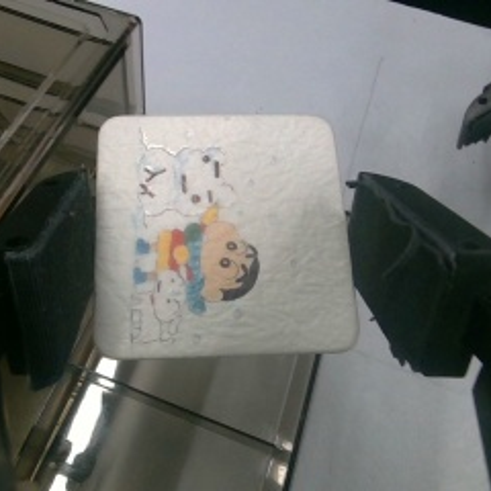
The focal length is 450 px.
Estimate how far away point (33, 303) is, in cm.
7.2
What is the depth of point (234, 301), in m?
0.09
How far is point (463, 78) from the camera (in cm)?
27.1
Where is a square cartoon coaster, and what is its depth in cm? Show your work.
Location: (224, 262)
Endpoints: (97, 237), (346, 237)
Apparent size = 346 - 97 = 249 px
Physical size ~ 5.2 cm
Distance from the camera = focal length * physical size / apparent size = 450 * 5.2 / 249 = 9.4 cm
